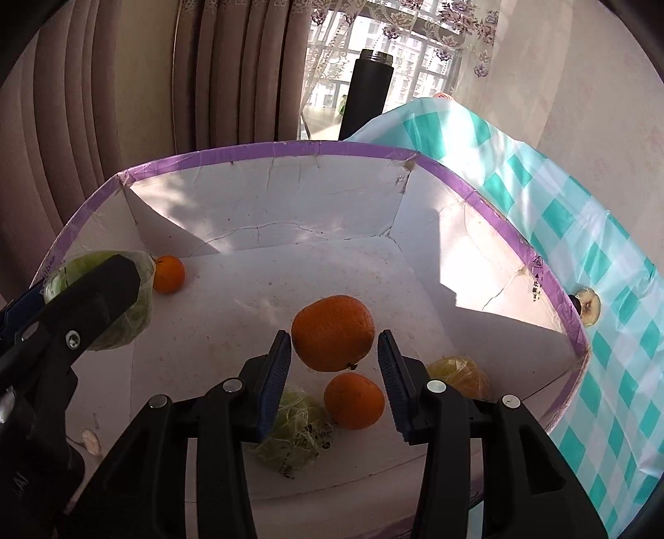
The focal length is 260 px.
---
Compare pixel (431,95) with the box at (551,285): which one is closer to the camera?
In this photo, of pixel (431,95) and the box at (551,285), the one closer to the camera is the box at (551,285).
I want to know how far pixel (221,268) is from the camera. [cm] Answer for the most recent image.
Pixel (221,268) is at a depth of 24.7 cm.
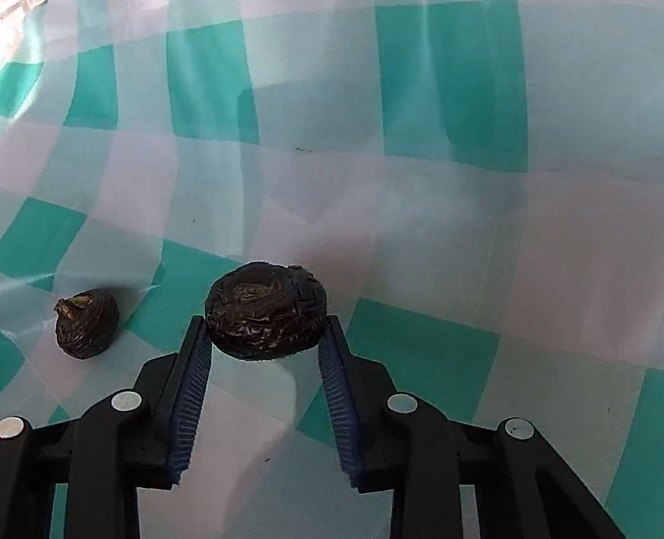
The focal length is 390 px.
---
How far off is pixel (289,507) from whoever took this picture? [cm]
In this image, the depth of pixel (289,507) is roughly 11.5 cm.
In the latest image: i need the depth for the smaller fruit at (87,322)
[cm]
Measured from the camera, the smaller fruit at (87,322) is 16.9 cm away.
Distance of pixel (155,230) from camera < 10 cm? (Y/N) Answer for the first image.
N
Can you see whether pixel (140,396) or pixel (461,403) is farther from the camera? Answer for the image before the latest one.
For pixel (140,396) versus pixel (461,403), the deeper object is pixel (140,396).
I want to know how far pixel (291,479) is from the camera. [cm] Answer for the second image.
Pixel (291,479) lies at roughly 12.2 cm from the camera.
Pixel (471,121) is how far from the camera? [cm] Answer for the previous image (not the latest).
Pixel (471,121) has a depth from the camera of 24.5 cm.
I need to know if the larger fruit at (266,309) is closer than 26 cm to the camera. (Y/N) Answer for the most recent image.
Y
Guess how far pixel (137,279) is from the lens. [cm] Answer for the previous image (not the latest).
In camera coordinates, pixel (137,279) has a depth of 7.1 cm.
